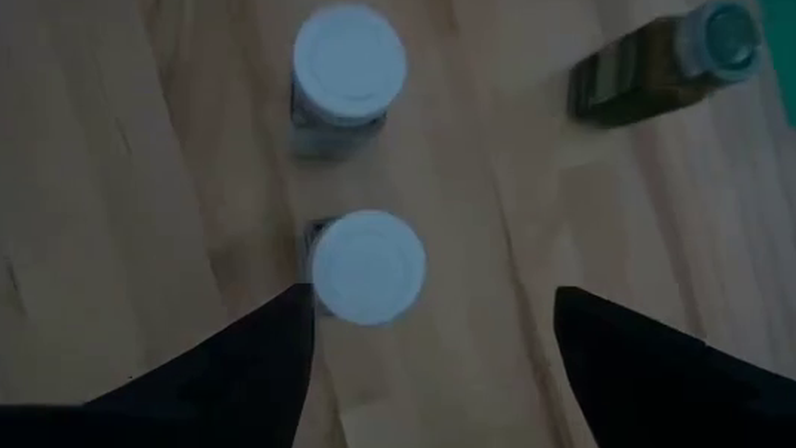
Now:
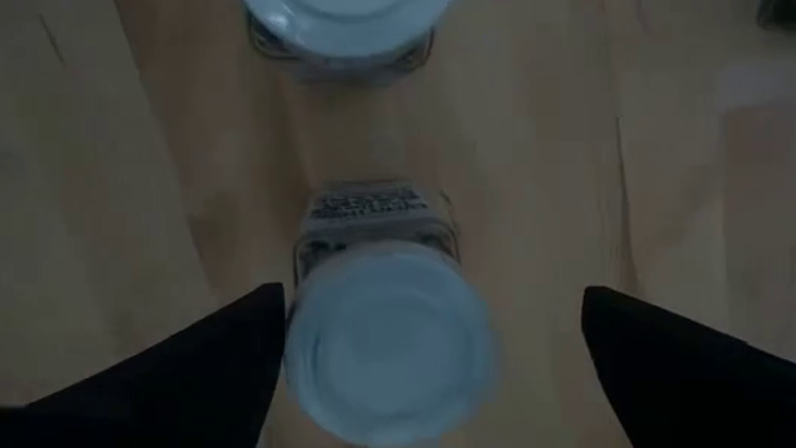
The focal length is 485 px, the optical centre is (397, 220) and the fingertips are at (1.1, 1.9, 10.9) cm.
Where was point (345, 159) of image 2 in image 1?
[321, 208]
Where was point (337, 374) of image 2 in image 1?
[336, 275]
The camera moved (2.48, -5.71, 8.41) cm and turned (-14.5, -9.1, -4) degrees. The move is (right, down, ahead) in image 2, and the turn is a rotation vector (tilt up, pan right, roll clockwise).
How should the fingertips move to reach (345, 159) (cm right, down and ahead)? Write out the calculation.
In image 1: (321, 208)
Lens distortion: small
Corrected for the turn = (321, 208) rotated by (14.5, 9.1, 4) degrees = (403, 80)
Shift in y = 80 - 159 = -79 px
Pixels from centre = 80 - 220 = -140 px
Depth = (focal length × move down - pixels from centre × move ahead) / shift = (485 × (-5.71) - (-140) × 8.41) / (-79) = (-2769.35 - (-1177.4)) / (-79) = -1591.95 / (-79) = 20.2 cm
Right of the camera = (x - centre x) × depth / focal length = (345 - 397) × 20.2 / 485 = -2.2 cm
Down from the camera = (y - centre y) × depth / focal length = (159 - 220) × 20.2 / 485 = -2.5 cm
Offset = (right, down, depth) - fingertips = (-2.2, -2.5, 20.2) - (1.1, 1.9, 10.9) = (-3.3, -4.4, 9.3) cm
Between the fingers? no
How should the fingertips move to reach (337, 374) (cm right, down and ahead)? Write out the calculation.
In image 1: (336, 275)
Lens distortion: small
Corrected for the turn = (336, 275) rotated by (14.5, 9.1, 4) degrees = (414, 150)
Shift in y = 150 - 374 = -224 px
Pixels from centre = 150 - 220 = -70 px
Depth = (focal length × move down - pixels from centre × move ahead) / shift = (485 × (-5.71) - (-70) × 8.41) / (-224) = (-2769.35 - (-588.7)) / (-224) = -2180.65 / (-224) = 9.7 cm
Right of the camera = (x - centre x) × depth / focal length = (337 - 397) × 9.7 / 485 = -1.2 cm
Down from the camera = (y - centre y) × depth / focal length = (374 - 220) × 9.7 / 485 = 3.1 cm
Offset = (right, down, depth) - fingertips = (-1.2, 3.1, 9.7) - (1.1, 1.9, 10.9) = (-2.3, 1.2, -1.2) cm
Between the fingers? maybe
